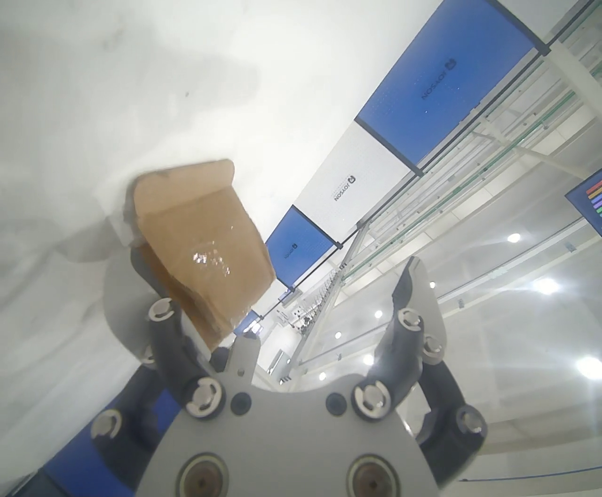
[request] Guess how far point (381, 51) is from the lens. (Unit: feet) Digits only.
[reply] 0.8
[request] Estimate the true distance between point (327, 272) and point (435, 74). (Unit: feet) Digits only.
[reply] 16.7
[request] Camera-to-point (435, 74) range? (Unit: feet) Digits only.
[reply] 6.9
